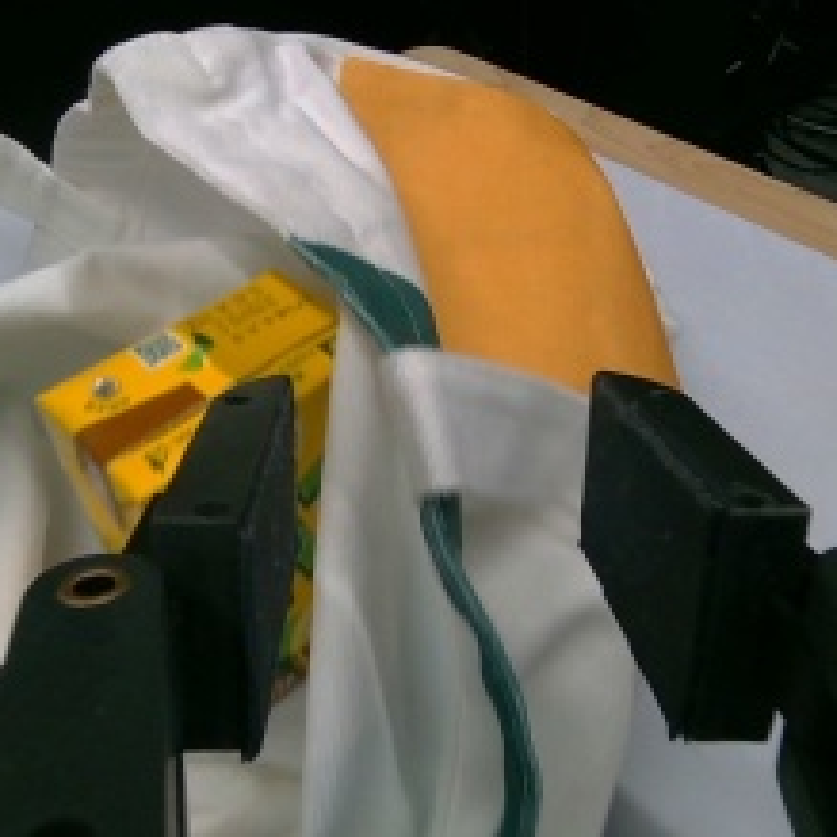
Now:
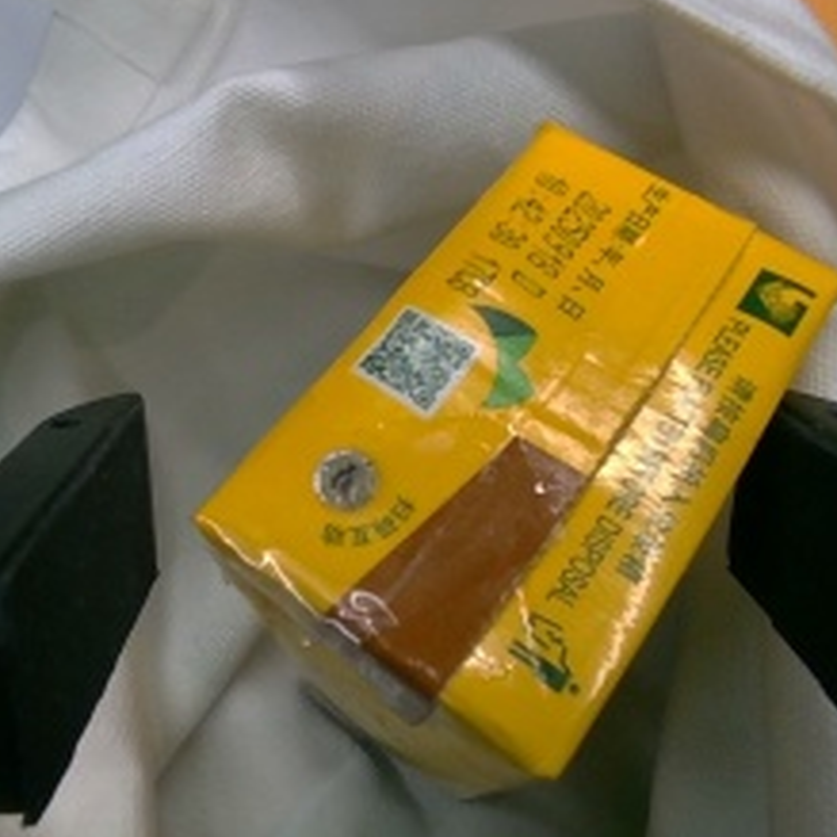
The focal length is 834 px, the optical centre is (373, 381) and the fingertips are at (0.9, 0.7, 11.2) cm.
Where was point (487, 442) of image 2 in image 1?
[175, 381]
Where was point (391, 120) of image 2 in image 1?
[181, 269]
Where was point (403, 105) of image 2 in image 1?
[188, 262]
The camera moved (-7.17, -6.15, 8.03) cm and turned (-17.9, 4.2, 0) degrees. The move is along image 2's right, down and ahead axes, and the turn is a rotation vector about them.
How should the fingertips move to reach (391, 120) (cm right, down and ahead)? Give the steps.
In image 1: (181, 269)
Lens distortion: small
Corrected for the turn = (181, 269) rotated by (17.9, -4.2, 0) degrees = (92, -24)
Disparity in x = 92 - 391 = -299 px
Pixels from centre = 92 - 373 = -281 px
Depth = (focal length * move right - pixels from centre * move ahead) / disparity = (834 * (-7.17) - (-281) * 8.03) / (-299) = (-5979.78 - (-2256.43)) / (-299) = -3723.35 / (-299) = 12.5 cm
Right of the camera = (x - centre x) * depth / focal length = (391 - 373) * 12.5 / 834 = 0.3 cm
Down from the camera = (y - centre y) * depth / focal length = (120 - 381) * 12.5 / 834 = -3.9 cm
Offset = (right, down, depth) - fingertips = (0.3, -3.9, 12.5) - (0.9, 0.7, 11.2) = (-0.6, -4.6, 1.3) cm
Between the fingers? no
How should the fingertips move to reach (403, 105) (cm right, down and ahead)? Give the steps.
In image 1: (188, 262)
Lens distortion: small
Corrected for the turn = (188, 262) rotated by (17.9, -4.2, 0) degrees = (99, -32)
Disparity in x = 99 - 403 = -304 px
Pixels from centre = 99 - 373 = -274 px
Depth = (focal length * move right - pixels from centre * move ahead) / disparity = (834 * (-7.17) - (-274) * 8.03) / (-304) = (-5979.78 - (-2200.22)) / (-304) = -3779.56 / (-304) = 12.4 cm
Right of the camera = (x - centre x) * depth / focal length = (403 - 373) * 12.4 / 834 = 0.4 cm
Down from the camera = (y - centre y) * depth / focal length = (105 - 381) * 12.4 / 834 = -4.1 cm
Offset = (right, down, depth) - fingertips = (0.4, -4.1, 12.4) - (0.9, 0.7, 11.2) = (-0.5, -4.8, 1.2) cm
Between the fingers? no
